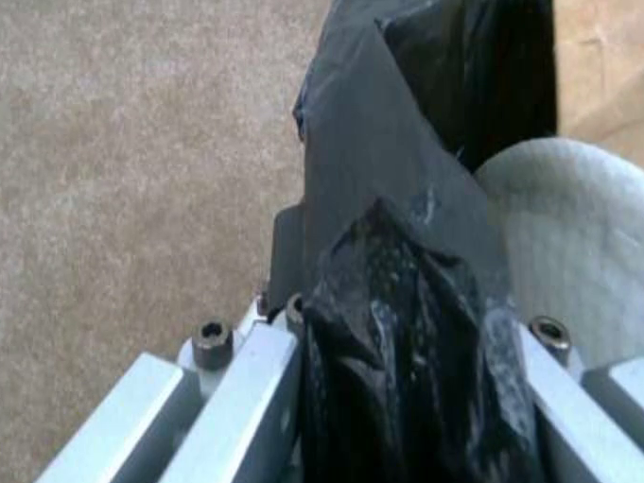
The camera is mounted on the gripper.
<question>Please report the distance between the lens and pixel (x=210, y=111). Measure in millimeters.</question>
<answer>516</answer>
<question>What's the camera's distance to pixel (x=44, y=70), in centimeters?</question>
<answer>50</answer>
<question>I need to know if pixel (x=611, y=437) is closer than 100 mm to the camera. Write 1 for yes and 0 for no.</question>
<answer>1</answer>
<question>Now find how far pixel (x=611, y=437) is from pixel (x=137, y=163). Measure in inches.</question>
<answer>19</answer>
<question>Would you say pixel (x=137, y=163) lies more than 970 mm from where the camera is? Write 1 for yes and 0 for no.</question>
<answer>0</answer>
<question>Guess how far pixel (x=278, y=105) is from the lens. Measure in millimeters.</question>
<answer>538</answer>
